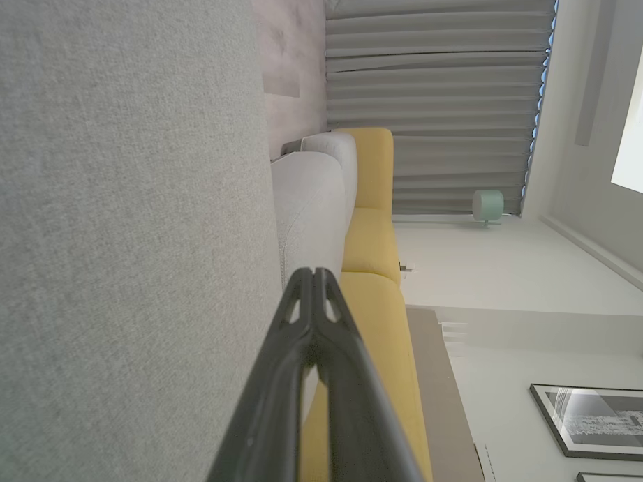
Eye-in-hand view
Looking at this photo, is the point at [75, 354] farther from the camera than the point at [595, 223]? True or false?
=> False
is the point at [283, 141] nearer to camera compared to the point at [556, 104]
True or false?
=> True
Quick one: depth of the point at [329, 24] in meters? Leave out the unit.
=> 3.26
